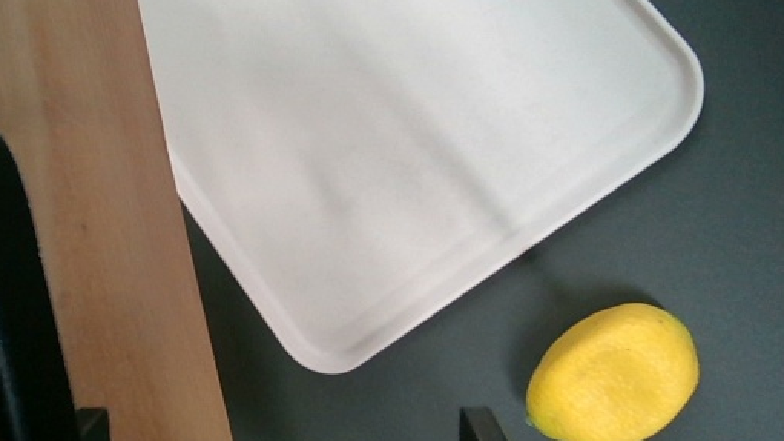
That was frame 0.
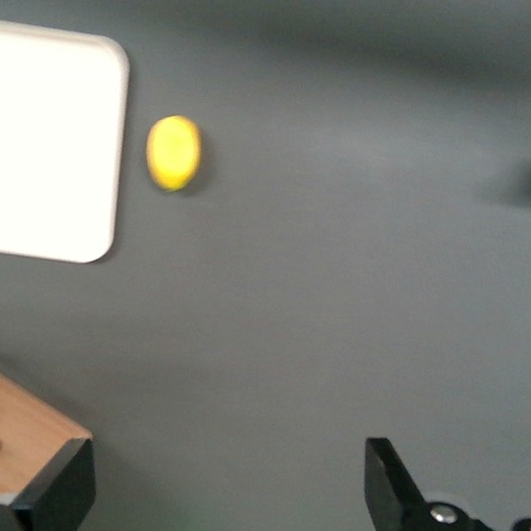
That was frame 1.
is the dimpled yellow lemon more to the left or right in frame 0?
right
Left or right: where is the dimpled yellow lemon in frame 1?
left
